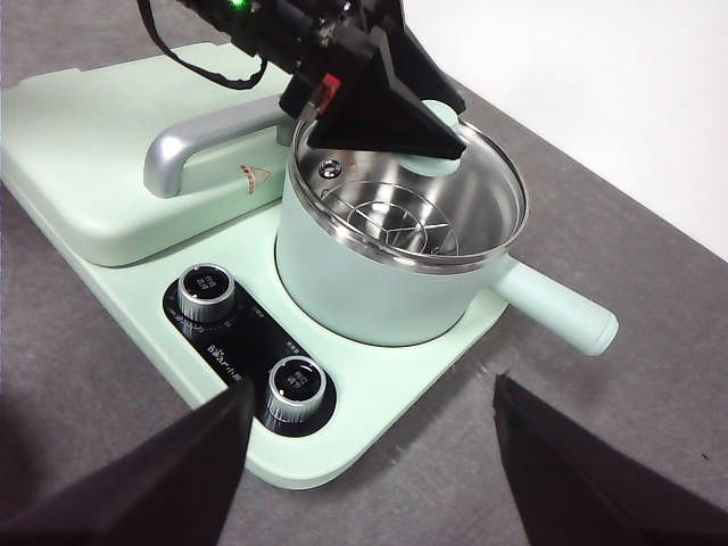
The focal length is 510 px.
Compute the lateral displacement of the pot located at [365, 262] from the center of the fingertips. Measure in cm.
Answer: 0.5 cm to the left
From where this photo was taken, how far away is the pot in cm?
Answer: 28.6 cm
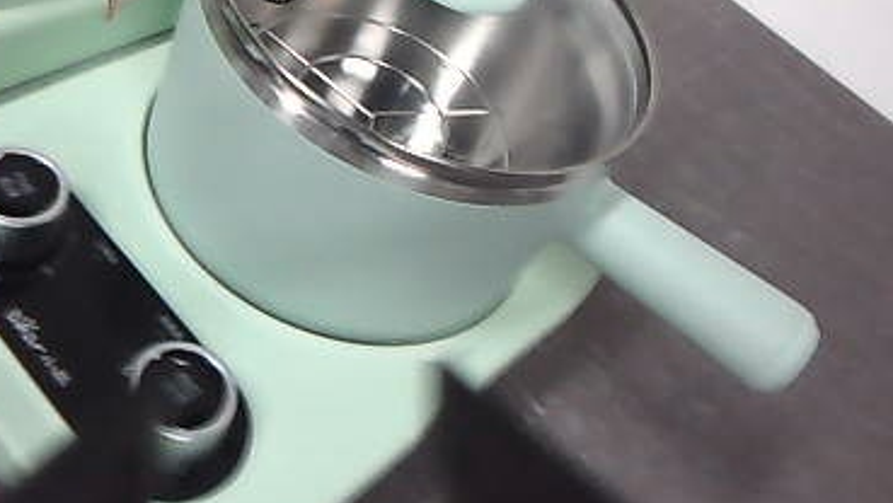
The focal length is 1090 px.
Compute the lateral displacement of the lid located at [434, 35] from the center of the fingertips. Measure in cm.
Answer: 4.8 cm to the right
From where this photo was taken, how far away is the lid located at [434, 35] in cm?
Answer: 37.8 cm
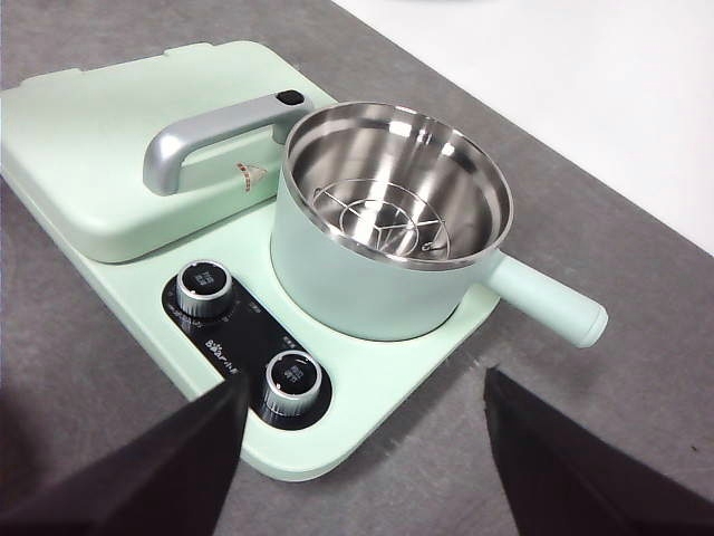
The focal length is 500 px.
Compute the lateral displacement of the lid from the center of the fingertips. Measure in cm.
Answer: 20.1 cm to the left
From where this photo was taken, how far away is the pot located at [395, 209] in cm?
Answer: 37.2 cm
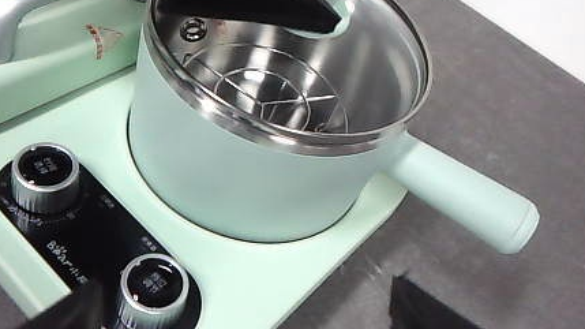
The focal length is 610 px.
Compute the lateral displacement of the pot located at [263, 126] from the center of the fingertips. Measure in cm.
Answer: 0.8 cm to the right
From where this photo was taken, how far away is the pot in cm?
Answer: 27.8 cm
